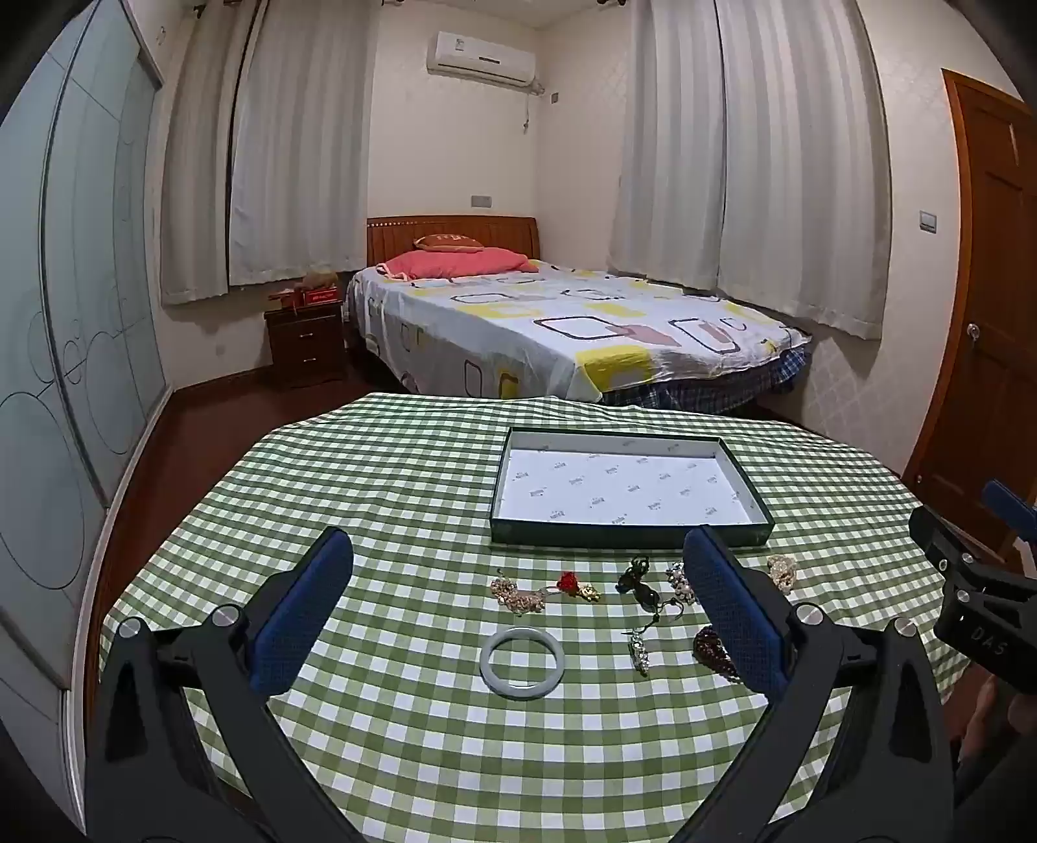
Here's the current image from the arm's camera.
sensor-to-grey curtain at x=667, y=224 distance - 1922 mm.
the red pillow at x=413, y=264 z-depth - 2150 mm.
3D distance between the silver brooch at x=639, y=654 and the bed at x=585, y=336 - 779 mm.
